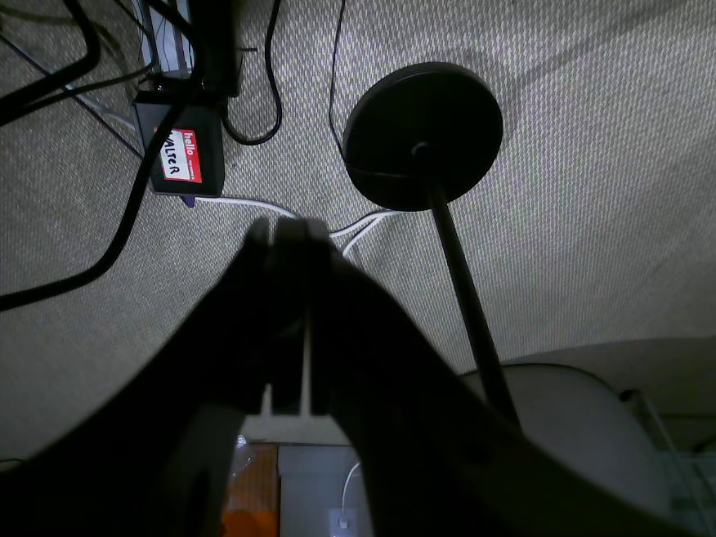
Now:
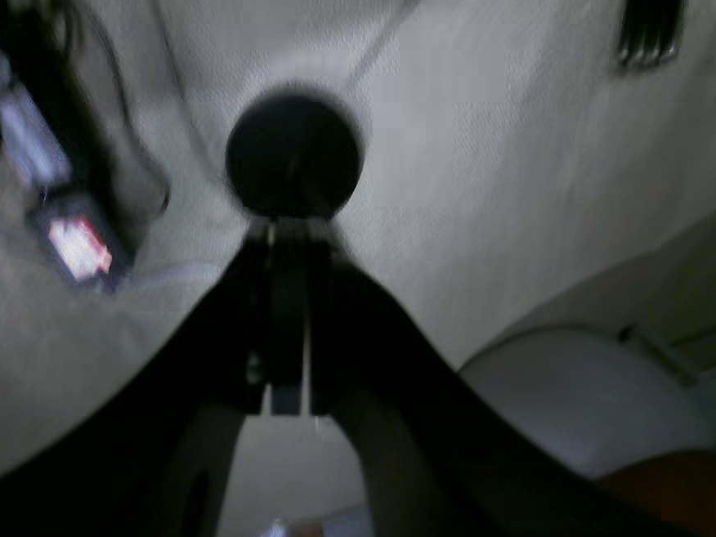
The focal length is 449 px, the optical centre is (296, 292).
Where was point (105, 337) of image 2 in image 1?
[155, 236]
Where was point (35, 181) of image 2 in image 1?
[155, 65]
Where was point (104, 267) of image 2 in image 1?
[191, 182]
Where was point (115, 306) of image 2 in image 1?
[178, 212]
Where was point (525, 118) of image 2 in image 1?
[663, 182]
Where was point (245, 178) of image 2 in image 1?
[363, 139]
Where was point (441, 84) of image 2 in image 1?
[606, 119]
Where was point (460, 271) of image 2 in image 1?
[514, 295]
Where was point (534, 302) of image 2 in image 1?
[562, 343]
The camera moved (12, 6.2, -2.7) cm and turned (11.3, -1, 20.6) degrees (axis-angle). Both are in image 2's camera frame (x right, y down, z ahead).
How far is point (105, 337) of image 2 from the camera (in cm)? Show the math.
Match in image 1: (155, 236)
Lens distortion: small
With the camera's turn undone = (155, 236) rotated by (-11.3, 1, -20.6) degrees = (168, 375)
Disparity in x = 168 − 105 = 63 px
Pixels from centre = 168 − 296 = -128 px
Depth = (focal length × move right − pixels from centre × move ahead) ÷ disparity = (449 × 12 − (-128) × (-2.7)) ÷ 63 = (5388 − 345.6) ÷ 63 = 5042.4 ÷ 63 = 80.0 cm
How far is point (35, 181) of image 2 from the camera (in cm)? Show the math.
Match in image 1: (155, 65)
Lens distortion: small
With the camera's turn undone = (155, 65) rotated by (-11.3, 1, -20.6) degrees = (121, 223)
Disparity in x = 121 − 35 = 86 px
Pixels from centre = 121 − 296 = -175 px
Depth = (focal length × move right − pixels from centre × move ahead) ÷ disparity = (449 × 12 − (-175) × (-2.7)) ÷ 86 = (5388 − 472.5) ÷ 86 = 4915.5 ÷ 86 = 57.2 cm
